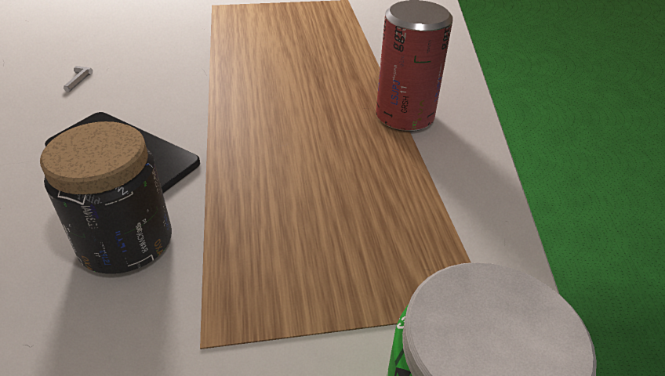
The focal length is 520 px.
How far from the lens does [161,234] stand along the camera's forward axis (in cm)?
41.2

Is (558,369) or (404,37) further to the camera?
(404,37)

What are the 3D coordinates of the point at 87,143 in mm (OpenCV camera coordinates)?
(-176, -32, 371)

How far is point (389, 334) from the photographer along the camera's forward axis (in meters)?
0.37

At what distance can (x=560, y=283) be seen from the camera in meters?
1.20

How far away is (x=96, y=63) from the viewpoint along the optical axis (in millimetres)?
661

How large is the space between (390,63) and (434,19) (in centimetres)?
5.8

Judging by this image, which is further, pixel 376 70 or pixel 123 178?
pixel 376 70

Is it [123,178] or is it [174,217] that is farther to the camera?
[174,217]

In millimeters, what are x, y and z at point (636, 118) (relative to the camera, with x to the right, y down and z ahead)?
(1020, -233, 1735)

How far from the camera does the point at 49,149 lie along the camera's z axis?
36.5cm

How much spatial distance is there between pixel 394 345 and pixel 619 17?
262.4cm

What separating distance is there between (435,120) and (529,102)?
4.459ft

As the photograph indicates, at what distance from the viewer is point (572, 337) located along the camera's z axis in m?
0.23

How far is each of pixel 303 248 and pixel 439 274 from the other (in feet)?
0.64

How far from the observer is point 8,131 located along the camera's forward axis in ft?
1.80

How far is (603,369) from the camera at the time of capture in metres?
1.04
